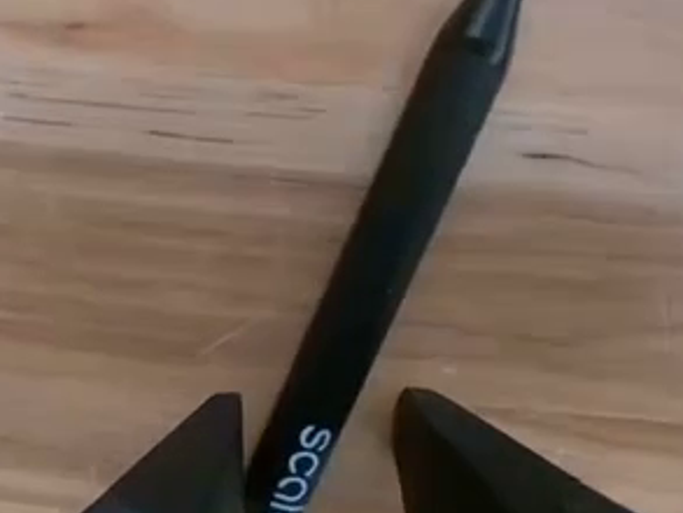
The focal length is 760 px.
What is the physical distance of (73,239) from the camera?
0.088 m

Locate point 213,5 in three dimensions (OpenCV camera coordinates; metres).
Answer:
(-0.015, -0.028, 0.085)

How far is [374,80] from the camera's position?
90mm

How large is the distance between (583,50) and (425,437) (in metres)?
0.049

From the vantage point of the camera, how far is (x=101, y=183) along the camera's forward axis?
87mm

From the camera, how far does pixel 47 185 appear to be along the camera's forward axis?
0.282 ft

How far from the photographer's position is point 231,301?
9.3cm

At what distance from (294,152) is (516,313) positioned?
1.38 inches

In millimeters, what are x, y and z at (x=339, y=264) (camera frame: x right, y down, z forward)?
(-1, 1, 95)

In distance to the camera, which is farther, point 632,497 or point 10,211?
point 632,497

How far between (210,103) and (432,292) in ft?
0.118

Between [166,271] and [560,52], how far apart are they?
5.3cm

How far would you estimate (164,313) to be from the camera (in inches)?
3.62

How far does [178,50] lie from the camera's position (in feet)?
0.279

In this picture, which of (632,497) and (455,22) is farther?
(632,497)

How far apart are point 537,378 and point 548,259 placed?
1.6 centimetres

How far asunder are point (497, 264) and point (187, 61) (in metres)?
0.045

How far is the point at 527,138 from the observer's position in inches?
3.71

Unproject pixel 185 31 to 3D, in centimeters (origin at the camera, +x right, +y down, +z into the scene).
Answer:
(-1.8, -2.5, 8.5)

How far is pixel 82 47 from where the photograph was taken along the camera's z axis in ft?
0.273
